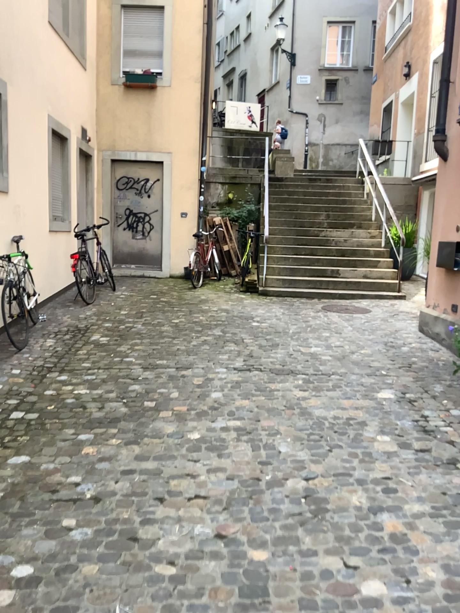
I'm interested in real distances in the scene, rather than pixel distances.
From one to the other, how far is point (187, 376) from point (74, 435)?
1328mm

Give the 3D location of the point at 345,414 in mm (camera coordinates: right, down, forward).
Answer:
(846, 836, 3691)

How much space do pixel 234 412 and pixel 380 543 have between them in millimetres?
1582

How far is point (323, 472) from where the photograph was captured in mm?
2906

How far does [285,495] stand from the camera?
8.77ft

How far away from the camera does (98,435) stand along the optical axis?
3.32 m

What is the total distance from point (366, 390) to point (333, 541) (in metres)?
1.98

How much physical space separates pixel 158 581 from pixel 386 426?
1.99m

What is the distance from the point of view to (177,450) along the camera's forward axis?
3.14 meters

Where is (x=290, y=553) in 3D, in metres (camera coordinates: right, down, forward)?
(0.27, 1.13, 2.25)

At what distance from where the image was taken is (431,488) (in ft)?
9.02

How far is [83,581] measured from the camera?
2.07 metres

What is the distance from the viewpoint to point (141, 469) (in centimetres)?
292

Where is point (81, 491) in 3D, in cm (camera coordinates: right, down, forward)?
(-79, 102, 270)

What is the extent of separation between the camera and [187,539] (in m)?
2.34

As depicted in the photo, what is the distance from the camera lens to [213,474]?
2877 mm
